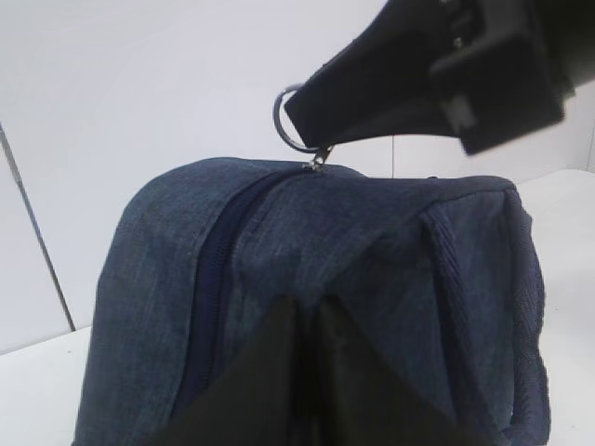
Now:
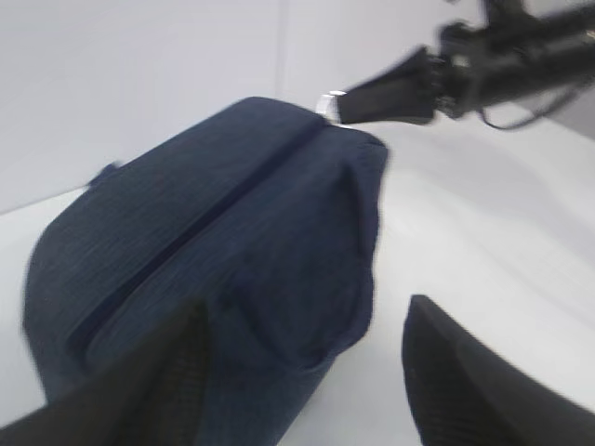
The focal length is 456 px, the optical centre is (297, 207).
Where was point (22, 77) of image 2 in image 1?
[164, 167]
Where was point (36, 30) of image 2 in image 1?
[180, 124]
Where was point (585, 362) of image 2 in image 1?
out of view
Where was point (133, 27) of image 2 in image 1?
[263, 123]
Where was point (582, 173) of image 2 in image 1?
out of view
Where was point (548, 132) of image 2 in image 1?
out of view
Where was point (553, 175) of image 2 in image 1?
out of view
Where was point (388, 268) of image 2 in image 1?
[556, 375]
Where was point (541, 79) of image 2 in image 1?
out of view
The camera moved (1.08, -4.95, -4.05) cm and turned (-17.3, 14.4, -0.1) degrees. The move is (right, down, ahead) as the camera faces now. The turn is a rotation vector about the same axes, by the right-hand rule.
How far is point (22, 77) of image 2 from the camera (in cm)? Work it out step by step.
Match in image 1: (164, 167)
Lens distortion: small
Corrected for the turn = (164, 167) rotated by (17.3, -14.4, 0.1) degrees = (8, 4)
Parallax in y = 4 - 77 = -73 px
Pixels from centre = 4 - 207 = -203 px
Depth = (focal length × move down - pixels from centre × move ahead) / parallax = (456 × (-4.95) - (-203) × (-4.05)) / (-73) = (-2257.2 - 822.15) / (-73) = -3079.35 / (-73) = 42.2 cm
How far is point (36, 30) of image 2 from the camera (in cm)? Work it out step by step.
Match in image 1: (180, 124)
Lens distortion: small
Corrected for the turn = (180, 124) rotated by (17.3, -14.4, 0.1) degrees = (22, -52)
Parallax in y = -52 - 30 = -82 px
Pixels from centre = -52 - 207 = -259 px
Depth = (focal length × move down - pixels from centre × move ahead) / parallax = (456 × (-4.95) - (-259) × (-4.05)) / (-82) = (-2257.2 - 1048.95) / (-82) = -3306.15 / (-82) = 40.3 cm
